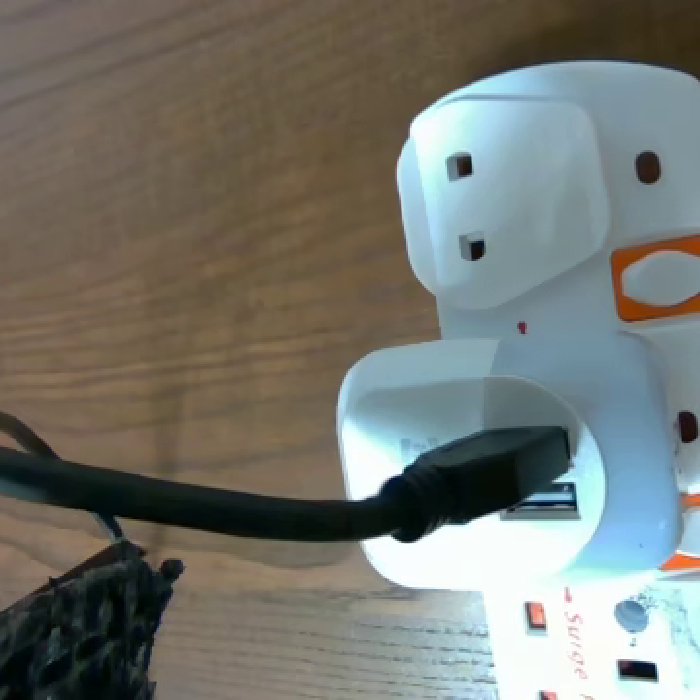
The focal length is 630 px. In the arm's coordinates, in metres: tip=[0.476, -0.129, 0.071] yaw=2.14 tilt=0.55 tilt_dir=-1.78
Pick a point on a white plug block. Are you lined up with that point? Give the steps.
White plug block: at (514, 205)
Going straight down, the gripper lands at: (492, 533)
Error right in the picture ≈ -0.005 m, after correcting for the viewing angle (in raw pixels, the point is right of the landing spot)
Error up in the picture ≈ 0.064 m
Picture right, in the arm's axes = (cos(yaw), sin(yaw)) = (cos(2.14), sin(2.14)) = (-0.539, 0.842)
Picture up, in the arm's axes = (-sin(yaw), cos(yaw)) = (-0.842, -0.539)
Move = error right · picture right + error up · picture up = -0.005 · (-0.539, 0.842) + 0.064 · (-0.842, -0.539) = (-0.051, -0.039) m
Target = tip + move = (0.476, -0.129) + (-0.051, -0.039) = (0.425, -0.168) m
Length of the move = √((-0.051)² + (-0.039)²) = 0.064 m
Lined up (within 0.02 m)? 0.064 ≥ 0.02, so no
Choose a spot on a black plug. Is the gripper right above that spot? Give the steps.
Black plug: at (487, 469)
Going straight down, the gripper lands at: (492, 533)
Error right in the picture ≈ 0.010 m
Error up in the picture ≈ 0.019 m
Picture right, in the arm's axes = (cos(yaw), sin(yaw)) = (cos(2.14), sin(2.14)) = (-0.539, 0.842)
Picture up, in the arm's axes = (-sin(yaw), cos(yaw)) = (-0.842, -0.539)
Move = error right · picture right + error up · picture up = 0.010 · (-0.539, 0.842) + 0.019 · (-0.842, -0.539) = (-0.021, -0.002) m
Target = tip + move = (0.476, -0.129) + (-0.021, -0.002) = (0.455, -0.131) m
Length of the move = √((-0.021)² + (-0.002)²) = 0.021 m
Lined up (within 0.02 m)? 0.021 ≥ 0.02, so no
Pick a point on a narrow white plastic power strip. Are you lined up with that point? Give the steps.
Narrow white plastic power strip: at (665, 632)
Going straight down, the gripper lands at: (492, 533)
Error right in the picture ≈ 0.027 m
Error up in the picture ≈ -0.029 m
Picture right, in the arm's axes = (cos(yaw), sin(yaw)) = (cos(2.14), sin(2.14)) = (-0.539, 0.842)
Picture up, in the arm's axes = (-sin(yaw), cos(yaw)) = (-0.842, -0.539)
Move = error right · picture right + error up · picture up = 0.027 · (-0.539, 0.842) + (-0.029) · (-0.842, -0.539) = (0.010, 0.038) m
Target = tip + move = (0.476, -0.129) + (0.010, 0.038) = (0.486, -0.091) m
Length of the move = √(0.010² + 0.038²) = 0.039 m
Lined up (within 0.02 m)? 0.039 ≥ 0.02, so no
